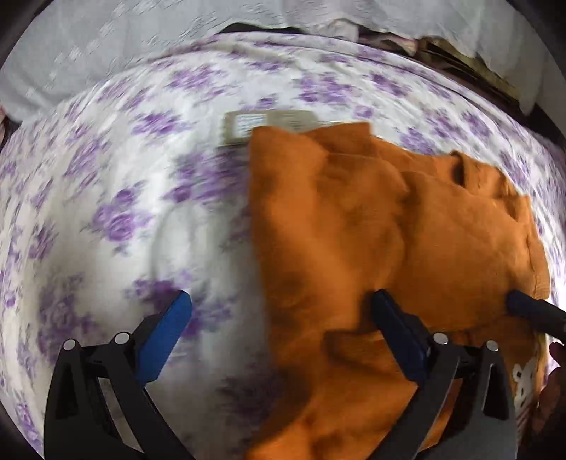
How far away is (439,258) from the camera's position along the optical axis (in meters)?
0.098

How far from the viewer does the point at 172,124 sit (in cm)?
16.7

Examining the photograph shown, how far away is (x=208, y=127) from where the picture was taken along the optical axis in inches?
6.76

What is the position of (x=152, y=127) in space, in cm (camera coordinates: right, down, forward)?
(-11.9, -9.8, 16.1)

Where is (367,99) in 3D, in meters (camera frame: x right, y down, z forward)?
(0.098, -0.148, 0.197)

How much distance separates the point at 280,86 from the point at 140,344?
0.829 ft

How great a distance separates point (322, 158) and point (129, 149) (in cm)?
16.0

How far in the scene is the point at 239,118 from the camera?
17.6 cm

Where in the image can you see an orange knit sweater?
(354, 248)

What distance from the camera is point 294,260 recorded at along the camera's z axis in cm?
9.4

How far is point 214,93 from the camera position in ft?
0.633

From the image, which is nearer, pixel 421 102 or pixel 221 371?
pixel 221 371

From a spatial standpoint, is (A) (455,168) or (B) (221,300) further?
(A) (455,168)

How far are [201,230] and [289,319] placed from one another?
0.249ft

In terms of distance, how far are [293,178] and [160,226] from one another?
0.292 ft

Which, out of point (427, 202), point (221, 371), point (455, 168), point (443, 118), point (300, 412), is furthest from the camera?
point (443, 118)

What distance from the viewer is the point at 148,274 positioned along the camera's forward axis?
0.361ft

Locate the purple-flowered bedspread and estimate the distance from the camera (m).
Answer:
(124,212), 0.120 m

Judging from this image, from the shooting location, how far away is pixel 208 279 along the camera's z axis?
0.361ft

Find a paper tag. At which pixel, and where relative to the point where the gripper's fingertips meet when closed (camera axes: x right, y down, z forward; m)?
(269, 121), offset (-0.009, -0.132, 0.044)
